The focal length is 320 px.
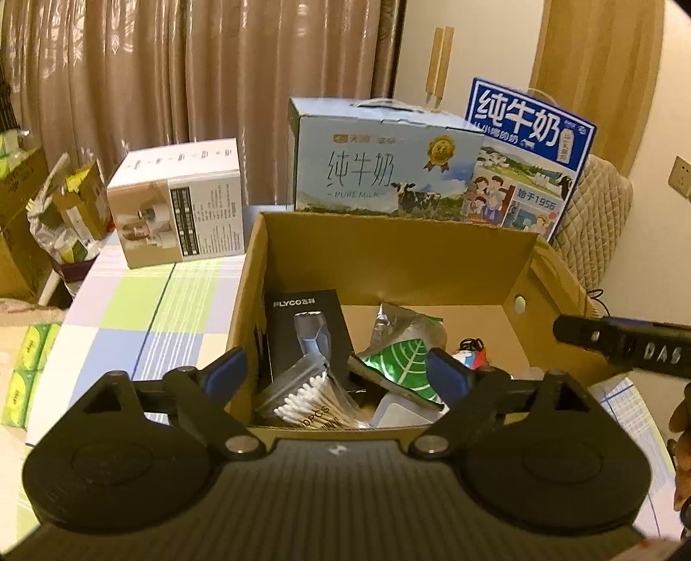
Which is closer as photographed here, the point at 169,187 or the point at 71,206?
the point at 169,187

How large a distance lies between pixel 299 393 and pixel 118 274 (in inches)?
13.30

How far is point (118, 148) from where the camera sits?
3.600 ft

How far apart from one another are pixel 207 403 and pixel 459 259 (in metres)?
0.335

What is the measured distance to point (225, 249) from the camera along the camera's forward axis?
43.4 centimetres

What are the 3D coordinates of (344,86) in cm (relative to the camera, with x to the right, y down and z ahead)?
(2.7, -74.8, 113.7)

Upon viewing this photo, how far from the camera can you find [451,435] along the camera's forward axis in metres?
0.063

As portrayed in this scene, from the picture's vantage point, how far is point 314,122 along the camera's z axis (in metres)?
0.352

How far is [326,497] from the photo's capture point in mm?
46

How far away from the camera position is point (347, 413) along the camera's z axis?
239 mm

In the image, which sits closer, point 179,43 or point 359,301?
point 359,301

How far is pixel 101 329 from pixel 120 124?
119.0 cm

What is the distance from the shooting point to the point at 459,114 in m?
0.714

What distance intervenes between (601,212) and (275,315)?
2.715ft

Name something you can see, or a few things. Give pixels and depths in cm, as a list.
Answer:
- checked tablecloth (143, 311): 34.9 cm
- white product box (181, 207): 37.0 cm
- green leaf-print pouch (397, 358): 24.7 cm
- open cardboard box (388, 263): 35.4 cm
- black FLYCO shaver box (309, 327): 30.8 cm

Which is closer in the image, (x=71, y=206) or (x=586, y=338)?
(x=586, y=338)

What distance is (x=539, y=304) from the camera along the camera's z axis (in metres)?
0.339

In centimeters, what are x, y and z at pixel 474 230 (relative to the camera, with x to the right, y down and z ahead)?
(15.1, -4.8, 33.1)
